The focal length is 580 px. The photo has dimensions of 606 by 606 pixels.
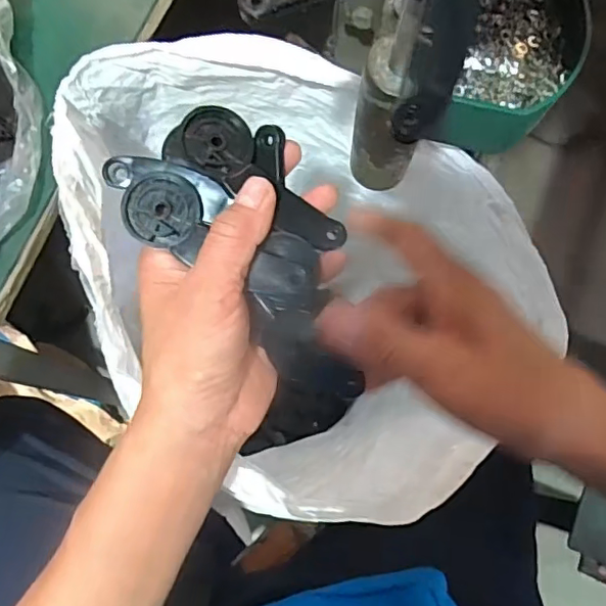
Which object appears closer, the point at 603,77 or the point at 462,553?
the point at 462,553

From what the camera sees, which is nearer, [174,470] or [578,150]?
[174,470]

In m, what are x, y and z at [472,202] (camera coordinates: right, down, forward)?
(0.133, -0.079, 0.455)

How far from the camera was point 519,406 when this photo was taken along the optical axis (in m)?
0.222

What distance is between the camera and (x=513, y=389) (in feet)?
0.726

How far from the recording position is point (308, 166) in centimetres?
59.2

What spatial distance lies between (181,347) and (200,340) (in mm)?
10

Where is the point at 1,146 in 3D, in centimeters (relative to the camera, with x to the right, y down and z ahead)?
(-21.8, -11.3, 41.6)

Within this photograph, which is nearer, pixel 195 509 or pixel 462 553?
pixel 195 509

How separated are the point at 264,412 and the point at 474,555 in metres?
0.310

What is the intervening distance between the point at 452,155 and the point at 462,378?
0.249m

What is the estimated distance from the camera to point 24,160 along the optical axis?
1.371 ft

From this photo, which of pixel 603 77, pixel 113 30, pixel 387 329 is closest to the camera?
pixel 387 329

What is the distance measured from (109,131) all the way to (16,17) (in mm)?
108

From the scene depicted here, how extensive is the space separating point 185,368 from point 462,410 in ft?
0.377

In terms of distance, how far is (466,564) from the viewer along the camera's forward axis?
0.480 metres

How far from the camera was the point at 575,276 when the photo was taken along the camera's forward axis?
1181 millimetres

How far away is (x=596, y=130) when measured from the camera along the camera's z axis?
114.1 centimetres

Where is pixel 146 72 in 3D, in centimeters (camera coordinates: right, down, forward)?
(-12.1, -17.9, 44.6)

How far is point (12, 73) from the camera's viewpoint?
0.416 meters

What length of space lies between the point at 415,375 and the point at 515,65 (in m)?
0.263

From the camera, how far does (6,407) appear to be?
1.774 feet

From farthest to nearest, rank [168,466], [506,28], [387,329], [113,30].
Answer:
[113,30] → [506,28] → [168,466] → [387,329]
